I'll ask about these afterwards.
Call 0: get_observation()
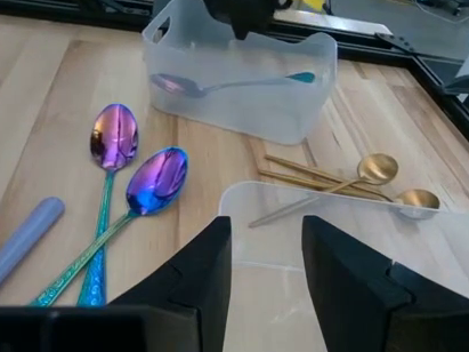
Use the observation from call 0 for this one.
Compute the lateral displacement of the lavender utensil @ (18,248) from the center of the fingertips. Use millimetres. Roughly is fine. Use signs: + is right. -161
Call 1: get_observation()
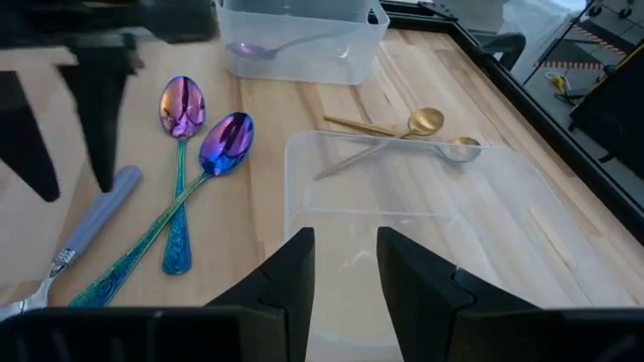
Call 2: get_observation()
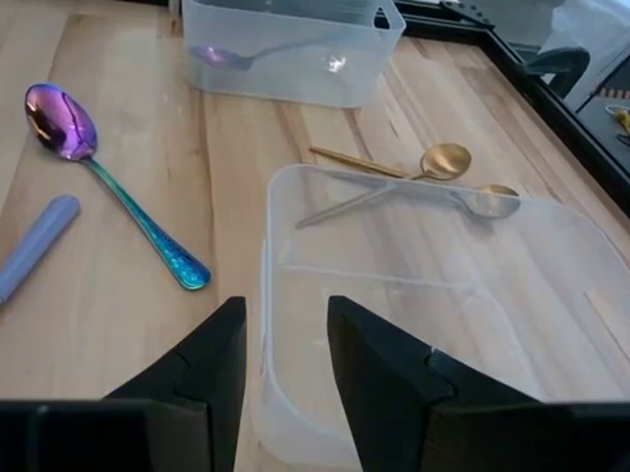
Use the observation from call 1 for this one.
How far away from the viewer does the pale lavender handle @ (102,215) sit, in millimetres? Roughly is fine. 239
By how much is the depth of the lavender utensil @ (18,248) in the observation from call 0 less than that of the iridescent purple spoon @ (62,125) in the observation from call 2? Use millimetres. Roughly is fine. 50
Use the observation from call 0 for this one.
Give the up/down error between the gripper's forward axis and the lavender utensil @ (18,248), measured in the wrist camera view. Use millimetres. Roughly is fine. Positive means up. -87
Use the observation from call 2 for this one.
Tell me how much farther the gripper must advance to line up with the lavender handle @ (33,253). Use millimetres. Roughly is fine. 137
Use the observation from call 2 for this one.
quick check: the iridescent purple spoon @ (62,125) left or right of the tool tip left
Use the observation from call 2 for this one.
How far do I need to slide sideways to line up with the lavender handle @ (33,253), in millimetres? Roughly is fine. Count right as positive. -141
